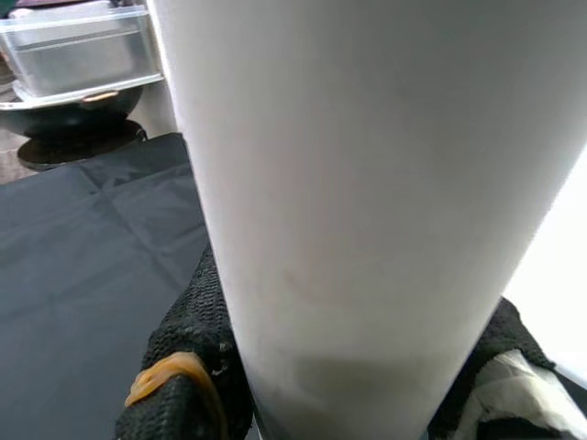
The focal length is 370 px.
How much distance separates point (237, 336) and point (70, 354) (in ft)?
1.15

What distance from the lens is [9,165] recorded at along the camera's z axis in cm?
69.6

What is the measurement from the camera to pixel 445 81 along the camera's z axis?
4.0 centimetres

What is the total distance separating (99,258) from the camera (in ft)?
1.45

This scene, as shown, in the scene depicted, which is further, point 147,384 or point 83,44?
point 83,44

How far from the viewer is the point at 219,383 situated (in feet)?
0.21

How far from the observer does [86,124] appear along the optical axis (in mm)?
794

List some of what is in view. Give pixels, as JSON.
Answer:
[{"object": "orange rubber band", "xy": [170, 371]}]

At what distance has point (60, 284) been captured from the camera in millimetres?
407

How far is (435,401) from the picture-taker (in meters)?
0.07

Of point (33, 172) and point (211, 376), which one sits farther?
point (33, 172)

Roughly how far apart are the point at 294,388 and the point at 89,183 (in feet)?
2.03

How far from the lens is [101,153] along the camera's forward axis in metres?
0.71

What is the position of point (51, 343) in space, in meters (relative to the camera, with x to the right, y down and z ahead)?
(-0.226, 0.119, 0.346)

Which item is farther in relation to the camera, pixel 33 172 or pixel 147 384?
pixel 33 172

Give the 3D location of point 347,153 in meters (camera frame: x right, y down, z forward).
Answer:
(0.006, -0.008, 0.045)
